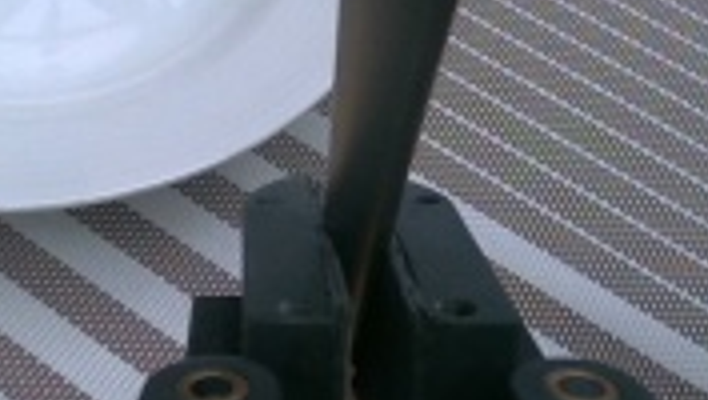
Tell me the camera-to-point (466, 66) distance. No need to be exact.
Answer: 269 millimeters from the camera.
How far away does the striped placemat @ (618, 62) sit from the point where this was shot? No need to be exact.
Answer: Approximately 283 millimeters.
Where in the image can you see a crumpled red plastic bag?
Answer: I can't see the crumpled red plastic bag here.
